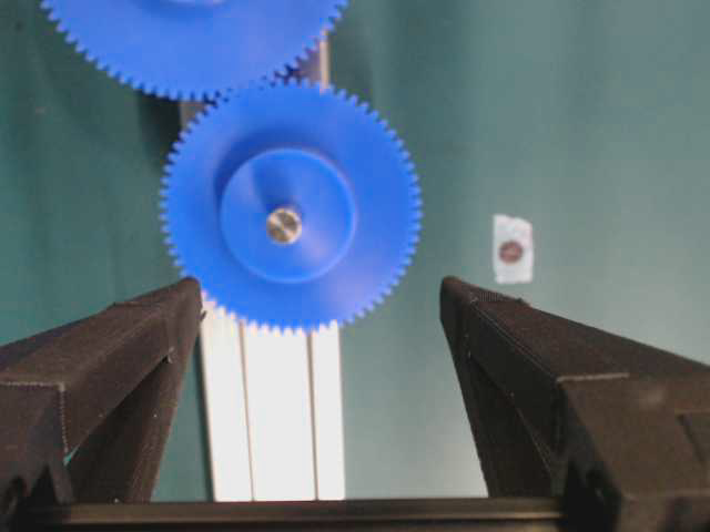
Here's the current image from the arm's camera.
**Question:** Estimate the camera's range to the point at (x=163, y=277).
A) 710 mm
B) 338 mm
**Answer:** B

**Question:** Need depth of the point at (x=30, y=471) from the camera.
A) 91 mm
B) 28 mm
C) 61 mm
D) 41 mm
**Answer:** A

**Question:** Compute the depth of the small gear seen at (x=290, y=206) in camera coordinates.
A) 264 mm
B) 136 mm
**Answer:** A

